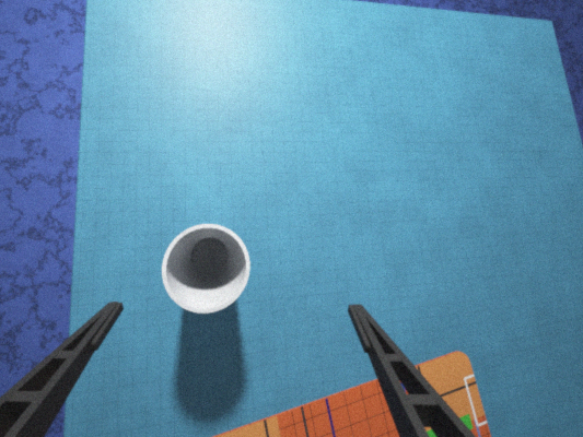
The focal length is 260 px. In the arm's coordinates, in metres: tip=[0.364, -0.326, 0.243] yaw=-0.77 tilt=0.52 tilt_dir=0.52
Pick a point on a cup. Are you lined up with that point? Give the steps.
Cup: at (206, 268)
Spot straight below the gripper: (224, 263)
Offset right in the image ≈ -0.020 m
Offset up in the image ≈ -0.005 m
Image right, in the arm's axes = (cos(yaw), sin(yaw)) = (cos(-0.77), sin(-0.77)) = (0.718, -0.696)
Image up, in the arm's axes = (-sin(yaw), cos(yaw)) = (0.696, 0.718)
Move = offset right · image right + offset up · image up = -0.020 · (0.718, -0.696) + (-0.005) · (0.696, 0.718) = (-0.018, 0.010) m
Goal = tip + move = (0.364, -0.326) + (-0.018, 0.010) = (0.346, -0.316) m
Length of the move = √((-0.018)² + 0.010²) = 0.021 m
Lined up (within 0.02 m)? 0.021 ≥ 0.02, so no
